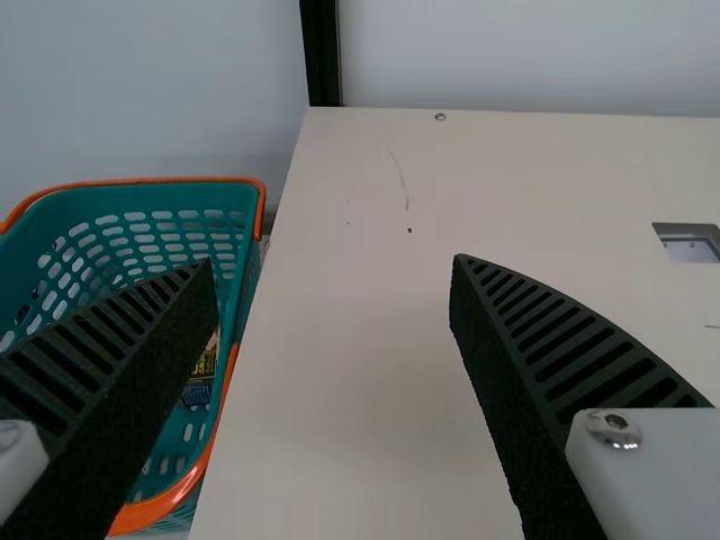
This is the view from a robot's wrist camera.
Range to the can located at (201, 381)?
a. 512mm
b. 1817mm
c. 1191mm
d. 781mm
a. 512mm
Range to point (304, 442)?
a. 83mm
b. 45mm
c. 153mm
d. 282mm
d. 282mm
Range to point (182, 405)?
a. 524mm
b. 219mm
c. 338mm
a. 524mm
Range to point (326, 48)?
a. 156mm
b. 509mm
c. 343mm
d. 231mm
b. 509mm
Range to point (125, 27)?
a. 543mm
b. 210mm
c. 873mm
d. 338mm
a. 543mm
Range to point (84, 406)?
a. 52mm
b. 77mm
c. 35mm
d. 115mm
b. 77mm
